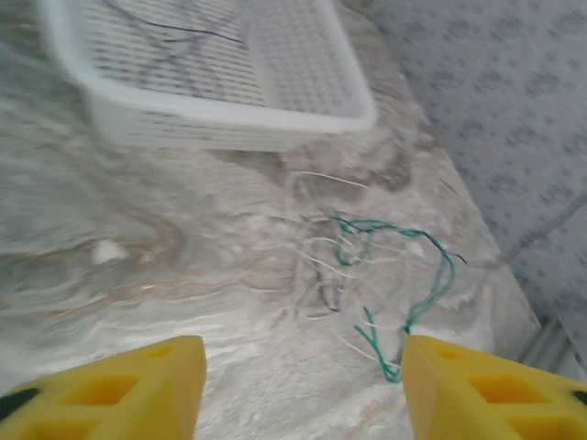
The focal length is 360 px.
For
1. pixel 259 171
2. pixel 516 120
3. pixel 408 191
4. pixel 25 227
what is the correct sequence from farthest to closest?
pixel 516 120 → pixel 408 191 → pixel 259 171 → pixel 25 227

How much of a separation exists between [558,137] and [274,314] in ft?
1.852

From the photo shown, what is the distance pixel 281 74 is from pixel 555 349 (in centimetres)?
60.5

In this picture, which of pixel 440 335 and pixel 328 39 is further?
pixel 440 335

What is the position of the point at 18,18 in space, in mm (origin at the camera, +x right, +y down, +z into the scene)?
(-227, -164, 290)

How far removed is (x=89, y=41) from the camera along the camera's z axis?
31.1cm

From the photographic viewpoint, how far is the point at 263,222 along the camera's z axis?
349 millimetres

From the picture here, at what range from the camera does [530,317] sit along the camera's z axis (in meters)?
0.577

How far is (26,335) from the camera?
21.3cm

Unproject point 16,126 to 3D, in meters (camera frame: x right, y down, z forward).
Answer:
(-0.203, -0.068, 0.257)

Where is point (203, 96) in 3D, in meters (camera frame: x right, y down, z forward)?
(-0.095, -0.125, 0.361)

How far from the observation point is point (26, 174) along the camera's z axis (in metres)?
0.248

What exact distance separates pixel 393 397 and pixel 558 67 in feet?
1.860

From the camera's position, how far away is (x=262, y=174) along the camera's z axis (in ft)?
1.225

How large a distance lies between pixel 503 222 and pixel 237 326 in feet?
1.896

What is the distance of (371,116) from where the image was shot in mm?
337

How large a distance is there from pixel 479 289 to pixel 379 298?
0.709ft

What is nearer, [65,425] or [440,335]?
[65,425]

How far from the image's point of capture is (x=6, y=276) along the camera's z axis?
0.219 meters

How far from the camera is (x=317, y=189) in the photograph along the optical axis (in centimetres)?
41.2

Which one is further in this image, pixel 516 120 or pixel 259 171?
pixel 516 120

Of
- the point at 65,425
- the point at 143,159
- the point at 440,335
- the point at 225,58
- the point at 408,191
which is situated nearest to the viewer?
the point at 65,425

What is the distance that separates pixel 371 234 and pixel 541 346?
1.210ft
